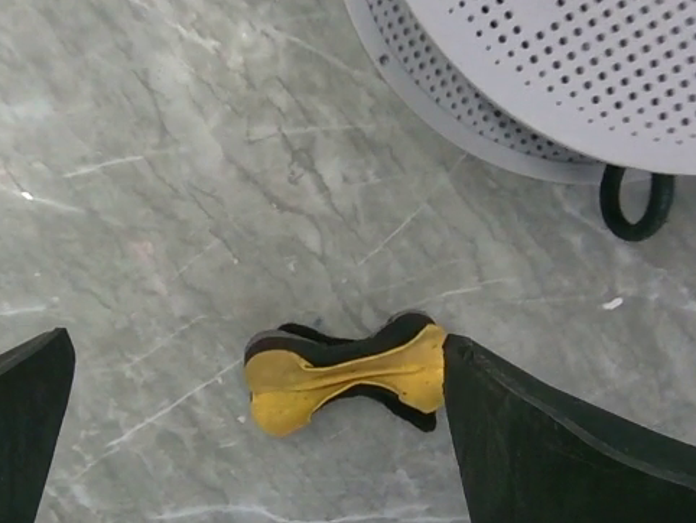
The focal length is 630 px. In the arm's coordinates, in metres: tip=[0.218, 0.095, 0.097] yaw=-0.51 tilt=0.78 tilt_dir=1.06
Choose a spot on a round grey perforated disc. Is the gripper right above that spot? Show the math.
Round grey perforated disc: pixel (672, 46)
Where the gripper would land: (262, 298)
Error right in the image ≈ 0.114 m
Error up in the image ≈ 0.077 m
Image right, in the arm's axes = (cos(yaw), sin(yaw)) = (cos(-0.51), sin(-0.51)) = (0.873, -0.488)
Image up, in the arm's axes = (-sin(yaw), cos(yaw)) = (0.488, 0.873)
Move = error right · image right + error up · image up = 0.114 · (0.873, -0.488) + 0.077 · (0.488, 0.873) = (0.137, 0.012) m
New position = tip + move = (0.218, 0.095) + (0.137, 0.012) = (0.355, 0.107) m
Length of the move = √(0.137² + 0.012²) = 0.138 m
Lined up (within 0.02 m)? 0.138 ≥ 0.02, so no
